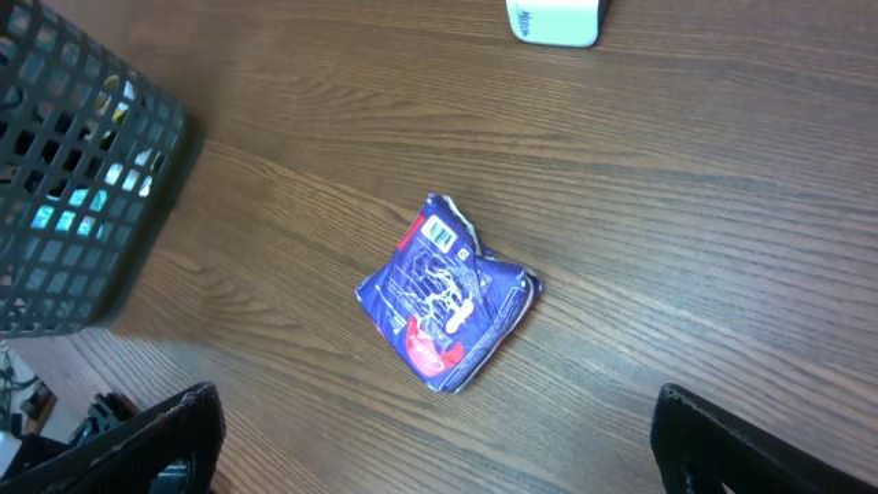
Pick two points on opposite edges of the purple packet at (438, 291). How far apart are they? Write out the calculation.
Actual size ≈ 12.1 cm
Opposite edges: (394, 252), (498, 345)
Apparent size = √((498 − 394)² + (345 − 252)²) = 140 px
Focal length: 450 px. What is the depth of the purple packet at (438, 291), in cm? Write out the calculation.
Depth = focal length × actual size / apparent size = 450 × 12.1 / 140 = 38.9 cm
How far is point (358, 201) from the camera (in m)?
0.505
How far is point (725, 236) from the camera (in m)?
0.352
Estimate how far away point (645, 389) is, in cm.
34.7
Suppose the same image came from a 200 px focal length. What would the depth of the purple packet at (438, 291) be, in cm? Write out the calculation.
Depth = focal length × actual size / apparent size = 200 × 12.1 / 140 = 17.3 cm
